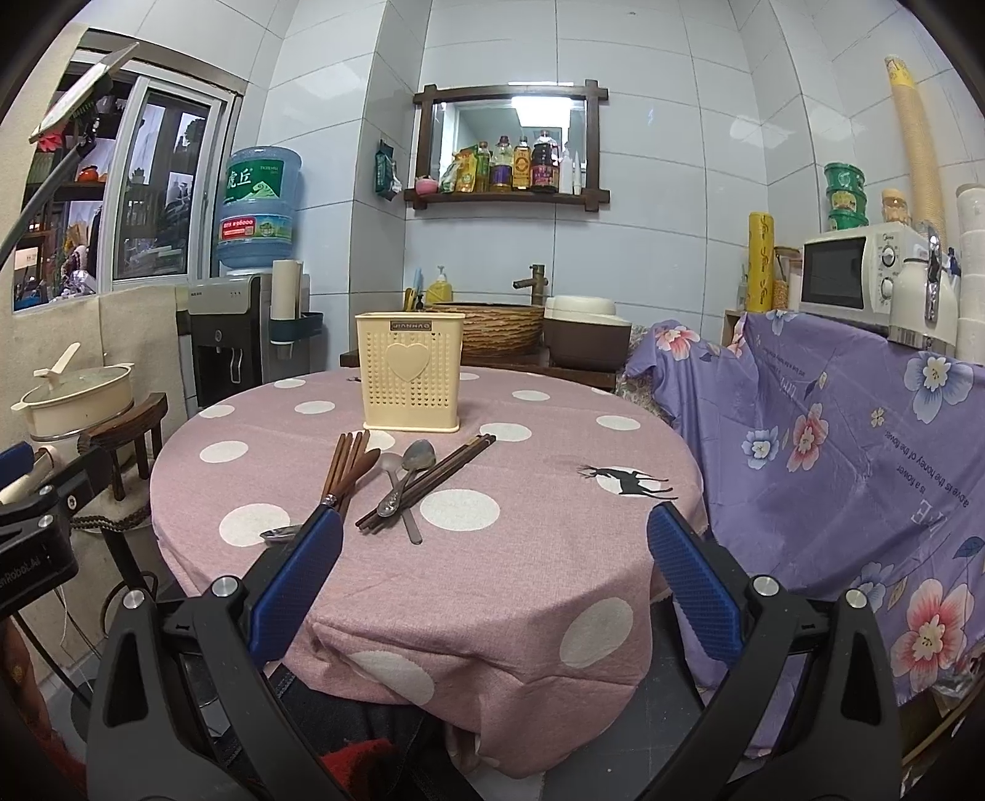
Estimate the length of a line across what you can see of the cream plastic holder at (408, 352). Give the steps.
Real size ~ 13.4 cm
Edge pixels: (360, 370), (459, 373)
Apparent size = sqrt((459 - 360)**2 + (373 - 370)**2) = 99 px
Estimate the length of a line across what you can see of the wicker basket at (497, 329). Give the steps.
Real size ~ 14.4 cm
Edge pixels: (484, 355), (486, 304)
Apparent size = sqrt((486 - 484)**2 + (355 - 304)**2) = 51 px
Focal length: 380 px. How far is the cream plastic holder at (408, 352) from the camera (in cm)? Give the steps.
Depth = focal length * real size / apparent size = 380 * 13.4 / 99 = 51.4 cm
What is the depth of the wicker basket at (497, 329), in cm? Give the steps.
Depth = focal length * real size / apparent size = 380 * 14.4 / 51 = 107.3 cm
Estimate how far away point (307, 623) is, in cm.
18.7
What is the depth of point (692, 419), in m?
0.840
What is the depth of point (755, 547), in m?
0.641
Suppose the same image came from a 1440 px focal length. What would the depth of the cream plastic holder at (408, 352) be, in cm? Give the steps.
Depth = focal length * real size / apparent size = 1440 * 13.4 / 99 = 194.9 cm
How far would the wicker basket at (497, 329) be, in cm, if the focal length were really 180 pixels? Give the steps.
Depth = focal length * real size / apparent size = 180 * 14.4 / 51 = 50.8 cm
